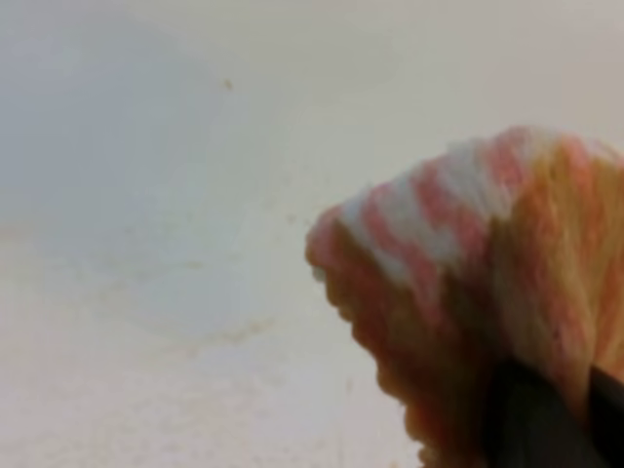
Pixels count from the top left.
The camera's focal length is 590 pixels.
Please tell me the depth of pixel <504, 72> as seen from the camera.
a. 116.7 cm
b. 58.1 cm
c. 28.9 cm
d. 14.4 cm
c
Please tell me the depth of pixel <189, 209> as seen from the camera.
a. 12.5 cm
b. 27.0 cm
c. 126.4 cm
d. 58.4 cm
b
Please tell me the depth of pixel <324, 130> as seen from the camera.
a. 16.1 cm
b. 9.2 cm
c. 48.8 cm
d. 28.0 cm
d
Please tell me the depth of pixel <392, 134> as seen from the camera.
a. 56.8 cm
b. 28.1 cm
c. 39.9 cm
b
Please tell me the depth of pixel <232, 448> as seen from the camera.
a. 9.5 cm
b. 24.9 cm
c. 5.8 cm
d. 15.4 cm
b
Please tell me the depth of pixel <424, 44> as seen from the camera.
a. 29.1 cm
b. 17.1 cm
c. 10.0 cm
a
Need depth of pixel <202, 278> from the camera.
a. 26.3 cm
b. 82.3 cm
c. 145.6 cm
d. 46.6 cm
a
how far away is pixel <232, 448> from pixel <504, 72>
a. 21.5 cm
b. 10.1 cm
a
